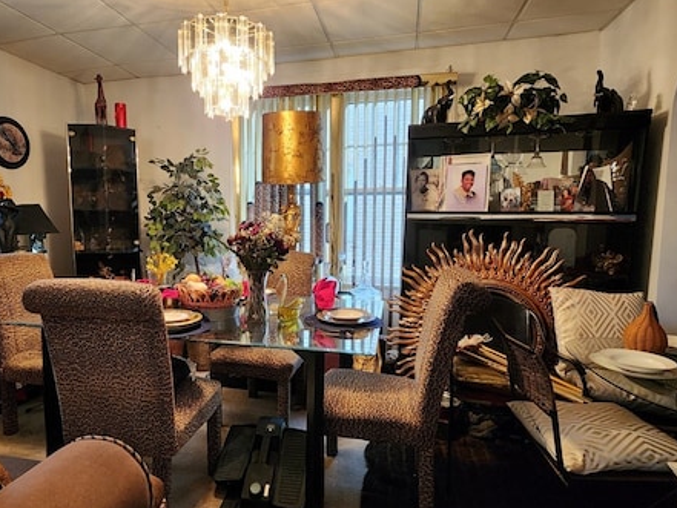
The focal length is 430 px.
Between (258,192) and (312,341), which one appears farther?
(258,192)

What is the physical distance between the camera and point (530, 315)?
249 cm

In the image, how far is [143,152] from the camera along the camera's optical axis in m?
3.78

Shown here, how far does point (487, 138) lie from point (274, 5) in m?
1.53

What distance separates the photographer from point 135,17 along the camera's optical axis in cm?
257

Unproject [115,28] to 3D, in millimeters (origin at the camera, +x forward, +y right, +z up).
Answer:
(2708, -1462, 1476)

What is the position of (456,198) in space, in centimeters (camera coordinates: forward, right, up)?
(289, 74, 35)

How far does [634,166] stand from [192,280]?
8.03ft

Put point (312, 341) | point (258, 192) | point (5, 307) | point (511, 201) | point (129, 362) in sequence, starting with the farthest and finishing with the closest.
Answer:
point (258, 192) → point (511, 201) → point (5, 307) → point (312, 341) → point (129, 362)

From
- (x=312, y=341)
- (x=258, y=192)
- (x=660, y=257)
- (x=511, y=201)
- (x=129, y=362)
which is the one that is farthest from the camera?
(x=258, y=192)

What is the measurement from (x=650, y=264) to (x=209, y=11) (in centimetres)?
289

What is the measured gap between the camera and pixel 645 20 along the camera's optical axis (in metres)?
2.63

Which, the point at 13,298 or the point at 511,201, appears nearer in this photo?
the point at 13,298

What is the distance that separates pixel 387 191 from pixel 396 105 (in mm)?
654

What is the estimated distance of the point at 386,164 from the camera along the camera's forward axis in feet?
11.4

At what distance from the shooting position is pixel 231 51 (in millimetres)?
1964

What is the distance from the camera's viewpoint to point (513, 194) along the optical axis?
9.41 feet

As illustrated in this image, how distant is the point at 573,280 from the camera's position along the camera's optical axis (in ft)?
9.07

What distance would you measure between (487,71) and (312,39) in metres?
1.30

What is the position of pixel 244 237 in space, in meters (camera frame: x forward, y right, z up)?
(1.83, -0.41, 0.07)

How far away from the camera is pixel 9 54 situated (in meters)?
3.01

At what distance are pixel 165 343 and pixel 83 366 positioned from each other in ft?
1.04

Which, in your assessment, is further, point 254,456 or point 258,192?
point 258,192
